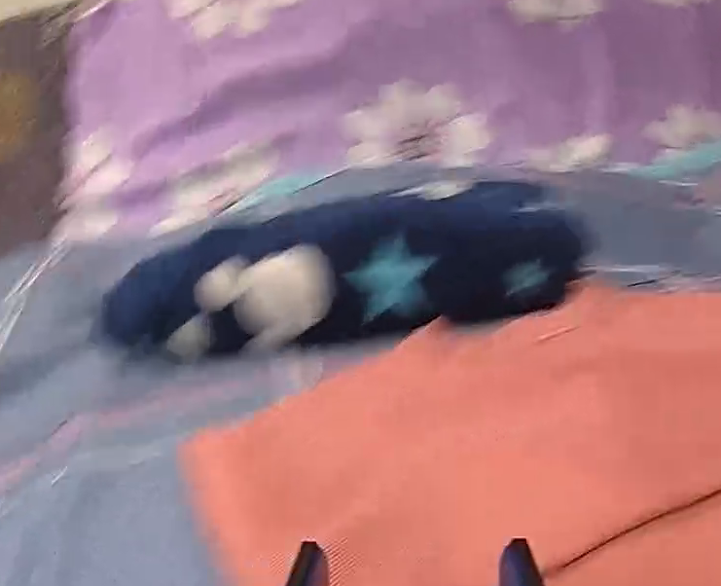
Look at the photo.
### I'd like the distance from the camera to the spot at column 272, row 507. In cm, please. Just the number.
25.9

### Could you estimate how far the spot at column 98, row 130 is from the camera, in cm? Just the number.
94.3

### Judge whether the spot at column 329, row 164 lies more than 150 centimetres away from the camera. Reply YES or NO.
NO

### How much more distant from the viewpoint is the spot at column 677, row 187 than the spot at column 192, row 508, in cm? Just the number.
52.9

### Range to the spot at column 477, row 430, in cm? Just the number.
29.1

